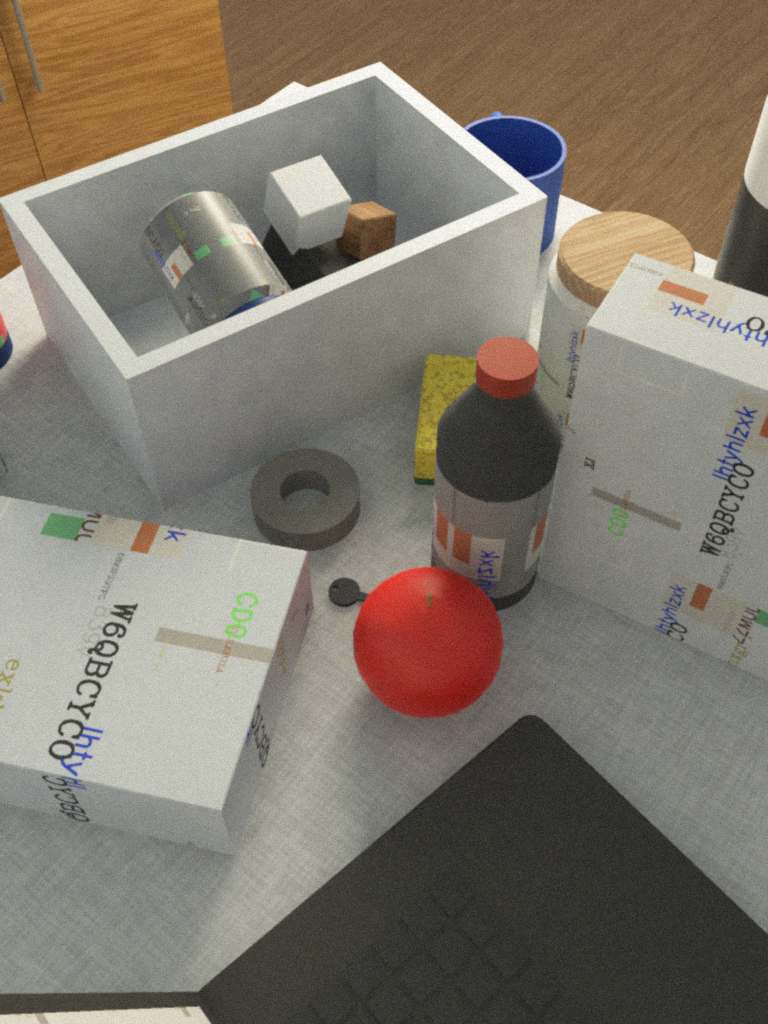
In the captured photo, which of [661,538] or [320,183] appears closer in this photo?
[661,538]

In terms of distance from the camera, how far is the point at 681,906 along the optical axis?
513 mm

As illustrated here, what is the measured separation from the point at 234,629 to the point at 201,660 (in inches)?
0.95

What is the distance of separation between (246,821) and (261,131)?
1.580 feet

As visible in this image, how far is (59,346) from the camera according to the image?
75.3cm

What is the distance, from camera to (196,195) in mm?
664

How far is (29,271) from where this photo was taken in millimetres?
714

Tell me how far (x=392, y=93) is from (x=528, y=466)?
0.374 m

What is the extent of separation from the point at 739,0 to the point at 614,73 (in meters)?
0.524

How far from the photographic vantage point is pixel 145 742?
516mm

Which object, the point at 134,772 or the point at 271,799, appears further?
the point at 271,799

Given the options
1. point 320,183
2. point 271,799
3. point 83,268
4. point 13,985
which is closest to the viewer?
point 13,985

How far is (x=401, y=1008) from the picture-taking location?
485mm

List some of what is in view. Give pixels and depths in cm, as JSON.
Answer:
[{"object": "key", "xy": [345, 592], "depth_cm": 63.7}]

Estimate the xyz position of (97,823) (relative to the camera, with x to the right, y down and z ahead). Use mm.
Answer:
(-151, 164, 551)

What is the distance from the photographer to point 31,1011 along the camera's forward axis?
36.1 centimetres

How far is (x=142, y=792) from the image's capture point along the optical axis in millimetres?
500

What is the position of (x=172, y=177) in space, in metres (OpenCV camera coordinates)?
(-0.149, -0.236, 0.737)
